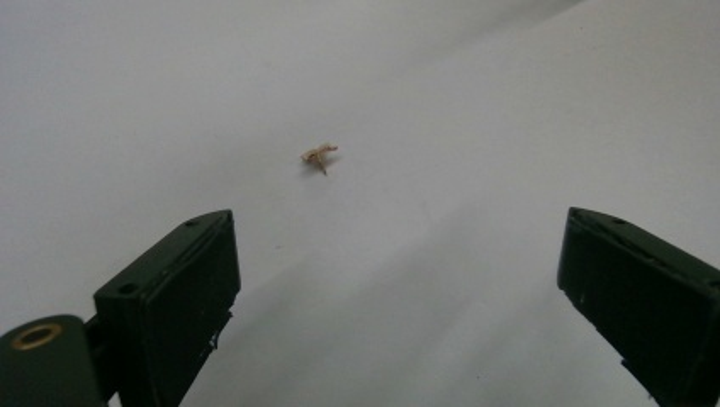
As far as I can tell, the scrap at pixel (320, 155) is 15.2 cm from the camera.
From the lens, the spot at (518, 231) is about 14.0 cm away.
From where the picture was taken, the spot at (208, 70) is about 17.4 cm away.
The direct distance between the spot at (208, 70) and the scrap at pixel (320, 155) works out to 7.4 cm.
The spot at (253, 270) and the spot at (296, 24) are 13.8 cm apart.
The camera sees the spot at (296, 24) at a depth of 19.7 cm.
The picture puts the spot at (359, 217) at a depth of 13.9 cm.
